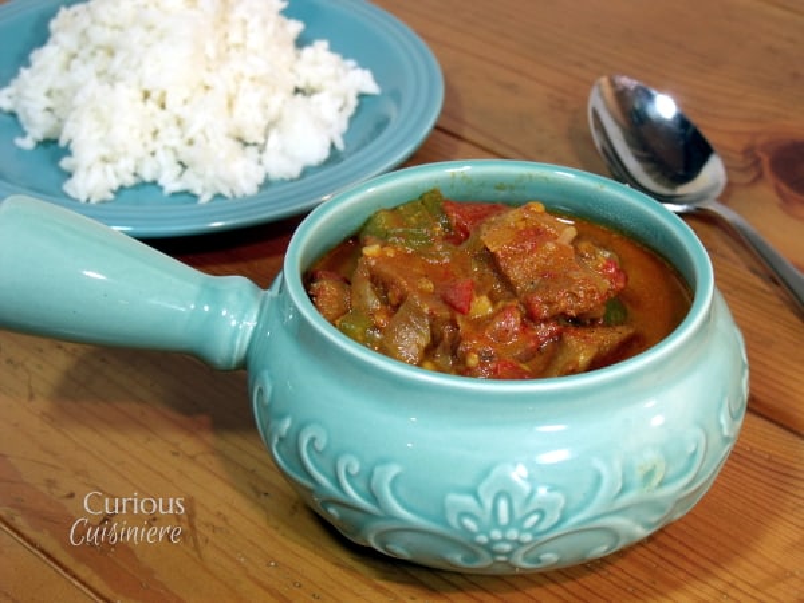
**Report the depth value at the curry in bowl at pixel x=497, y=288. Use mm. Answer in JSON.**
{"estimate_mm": 434}

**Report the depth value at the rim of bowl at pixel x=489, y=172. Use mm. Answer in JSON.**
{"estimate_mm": 467}

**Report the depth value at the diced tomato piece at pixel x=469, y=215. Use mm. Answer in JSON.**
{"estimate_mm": 461}

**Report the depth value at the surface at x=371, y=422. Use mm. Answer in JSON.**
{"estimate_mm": 398}

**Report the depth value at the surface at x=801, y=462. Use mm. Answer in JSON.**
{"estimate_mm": 480}

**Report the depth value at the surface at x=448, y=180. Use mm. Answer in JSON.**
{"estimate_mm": 468}

